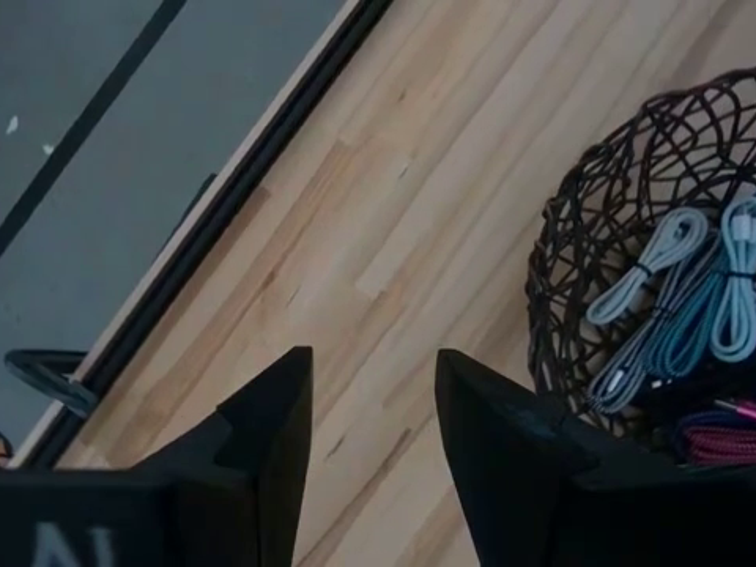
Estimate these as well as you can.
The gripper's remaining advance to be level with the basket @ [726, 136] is 323 millimeters.
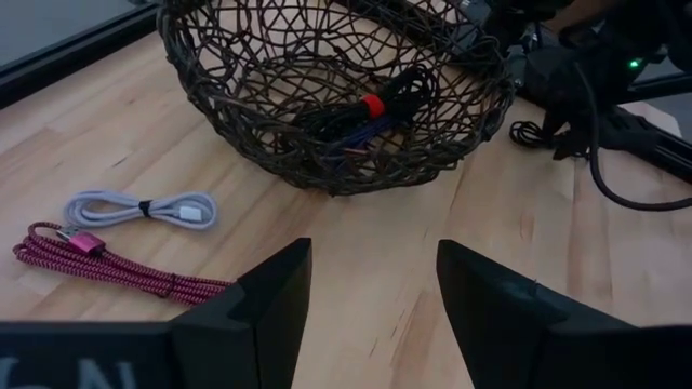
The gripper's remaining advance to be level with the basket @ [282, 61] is 364 millimeters.
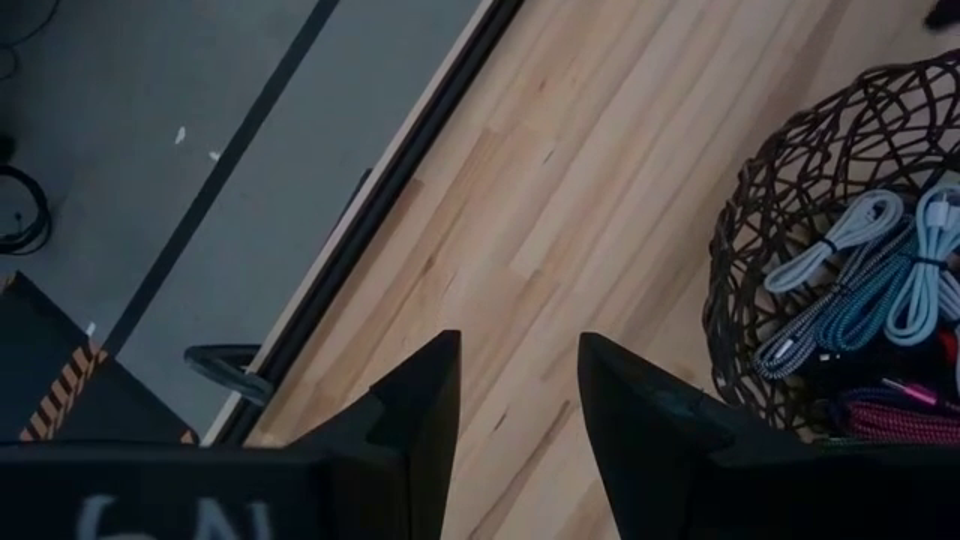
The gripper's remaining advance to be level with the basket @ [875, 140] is 310 millimeters.
